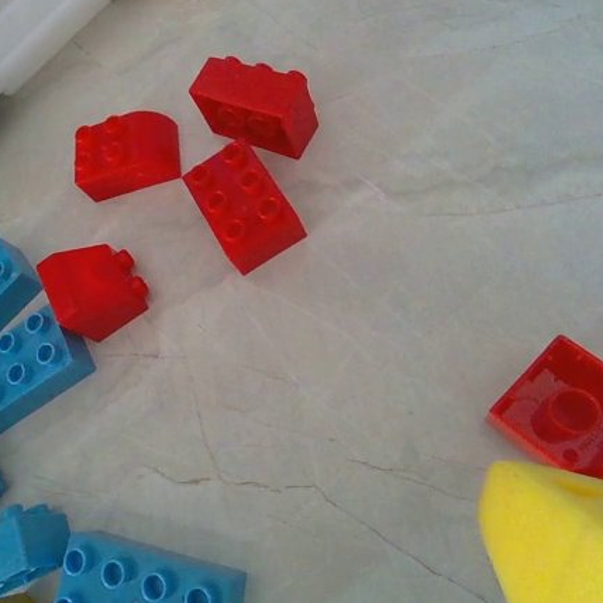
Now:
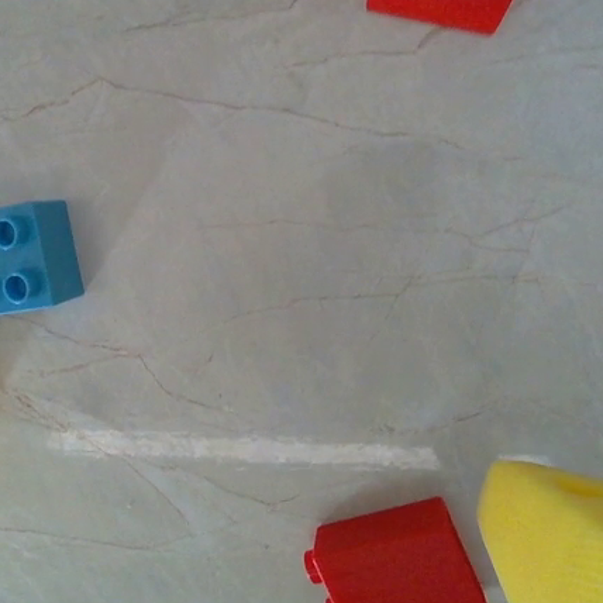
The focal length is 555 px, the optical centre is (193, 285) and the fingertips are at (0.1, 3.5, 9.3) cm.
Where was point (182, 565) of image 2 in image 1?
out of view
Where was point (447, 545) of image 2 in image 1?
out of view
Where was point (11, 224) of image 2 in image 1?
[206, 595]
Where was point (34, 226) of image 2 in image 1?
out of view
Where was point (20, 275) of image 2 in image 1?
out of view
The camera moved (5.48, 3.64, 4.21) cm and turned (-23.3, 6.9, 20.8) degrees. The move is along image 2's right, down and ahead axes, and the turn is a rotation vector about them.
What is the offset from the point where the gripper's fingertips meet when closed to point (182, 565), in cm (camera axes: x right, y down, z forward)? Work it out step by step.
Same point in image 1: out of view, so can't triangulate
Estimated depth ≈ 18.6 cm
Right of the camera = (x - centre x) × depth / focal length = (182 - 193) × 18.6 / 555 = -0.4 cm
Down from the camera = (y - centre y) × depth / focal length = (565 - 285) × 18.6 / 555 = 9.4 cm
From the fingertips = (right, down, depth) - fingertips = (-0.4, 9.4, 18.6) - (0.1, 3.5, 9.3) = (-0.5, 5.9, 9.3) cm
Would the fingertips close on that exact spot? no
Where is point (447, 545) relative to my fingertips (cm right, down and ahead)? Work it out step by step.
Same point in image 1: out of view, so can't triangulate
Estimated depth ≈ 14.5 cm
Right of the camera = (x - centre x) × depth / focal length = (447 - 193) × 14.5 / 555 = 6.6 cm
Down from the camera = (y - centre y) × depth / focal length = (545 - 285) × 14.5 / 555 = 6.8 cm
From the fingertips = (right, down, depth) - fingertips = (6.6, 6.8, 14.5) - (0.1, 3.5, 9.3) = (6.5, 3.3, 5.2) cm
Would the fingertips close on that exact spot? no
